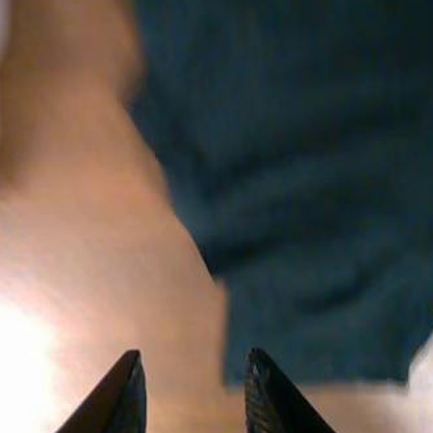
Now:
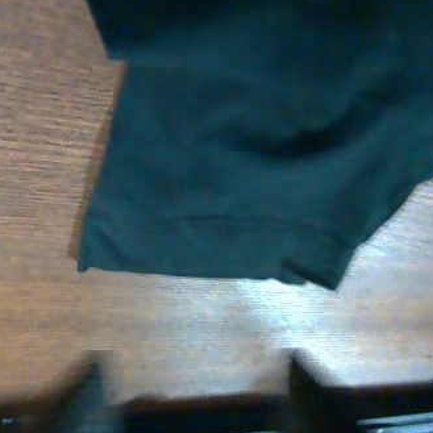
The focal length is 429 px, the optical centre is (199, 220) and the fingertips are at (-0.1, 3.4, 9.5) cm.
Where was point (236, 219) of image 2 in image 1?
[313, 346]
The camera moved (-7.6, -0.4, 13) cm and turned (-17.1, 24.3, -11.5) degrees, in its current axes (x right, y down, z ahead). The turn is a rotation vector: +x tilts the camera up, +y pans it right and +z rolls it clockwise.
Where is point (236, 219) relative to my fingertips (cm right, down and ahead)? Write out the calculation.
Same point in image 1: (313, 346)
Lens distortion: small
Without the rotation = (313, 346) rotated by (17.1, -24.3, 11.5) degrees = (113, 214)
Parallax in x = 113 - 236 = -123 px
Pixels from centre = 113 - 199 = -86 px
Depth = (focal length · move right - pixels from centre · move ahead) / parallax = (429 · (-7.6) - (-86) · 13) / (-123) = (-3260.4 - (-1118)) / (-123) = -2142.4 / (-123) = 17.4 cm
Right of the camera = (x - centre x) · depth / focal length = (236 - 199) · 17.4 / 429 = 1.5 cm
Down from the camera = (y - centre y) · depth / focal length = (219 - 220) · 17.4 / 429 = 0.0 cm
Offset = (right, down, depth) - fingertips = (1.5, 0.0, 17.4) - (-0.1, 3.4, 9.5) = (1.6, -3.4, 7.9) cm
Between the fingers? no
